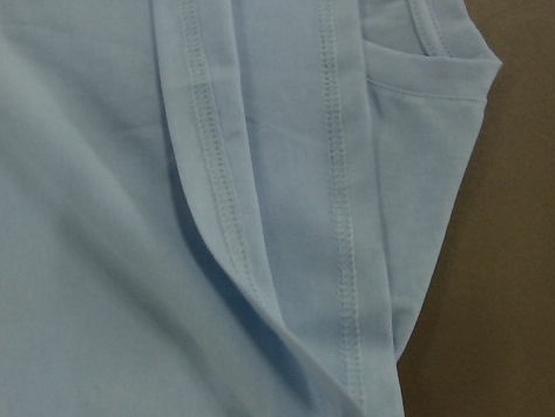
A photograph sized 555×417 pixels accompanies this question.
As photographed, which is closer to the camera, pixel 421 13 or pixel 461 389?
pixel 461 389

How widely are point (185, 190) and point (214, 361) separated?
2.69 inches

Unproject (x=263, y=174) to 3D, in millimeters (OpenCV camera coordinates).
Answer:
(-6, -14, 225)

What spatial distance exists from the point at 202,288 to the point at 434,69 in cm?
13.4

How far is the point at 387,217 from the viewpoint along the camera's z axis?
0.719 ft

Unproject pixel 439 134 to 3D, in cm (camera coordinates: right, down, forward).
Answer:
(6.8, -3.1, 22.5)

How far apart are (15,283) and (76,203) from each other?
0.130 ft

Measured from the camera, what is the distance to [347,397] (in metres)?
0.19

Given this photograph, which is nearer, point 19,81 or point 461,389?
point 461,389

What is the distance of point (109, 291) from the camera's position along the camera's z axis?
22.0 cm

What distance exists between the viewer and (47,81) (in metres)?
0.24

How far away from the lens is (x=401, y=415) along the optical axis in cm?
19.9

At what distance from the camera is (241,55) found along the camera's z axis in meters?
0.24

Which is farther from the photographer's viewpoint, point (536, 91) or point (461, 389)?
point (536, 91)

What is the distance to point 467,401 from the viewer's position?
0.20m

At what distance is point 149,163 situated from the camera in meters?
0.23

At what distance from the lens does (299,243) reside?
0.717ft

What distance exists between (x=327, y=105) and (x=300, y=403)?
119 millimetres

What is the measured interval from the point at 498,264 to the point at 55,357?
0.582 ft

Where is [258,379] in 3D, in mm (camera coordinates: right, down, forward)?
(-7, 64, 205)
